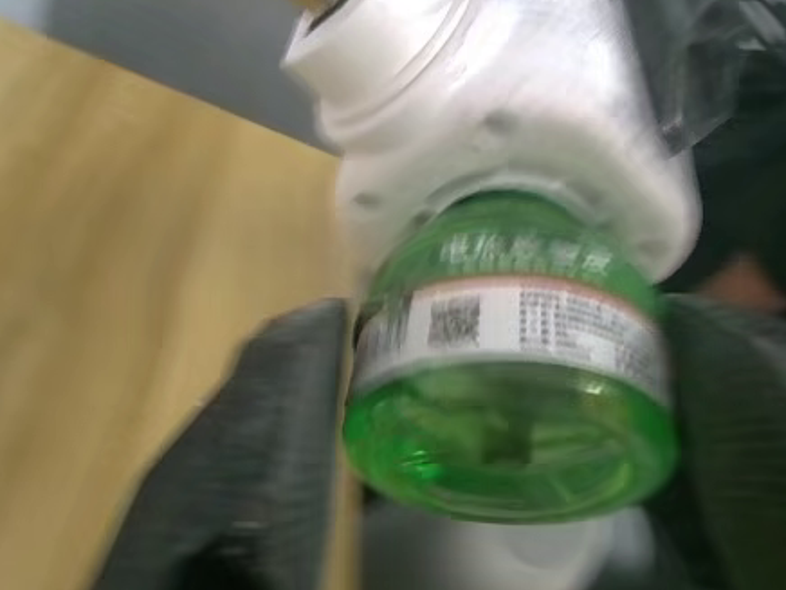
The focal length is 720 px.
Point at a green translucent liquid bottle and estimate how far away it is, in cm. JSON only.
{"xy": [473, 311], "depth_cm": 7.9}
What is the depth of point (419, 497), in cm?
9.4
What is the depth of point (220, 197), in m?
0.436
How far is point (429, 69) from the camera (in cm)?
10.0
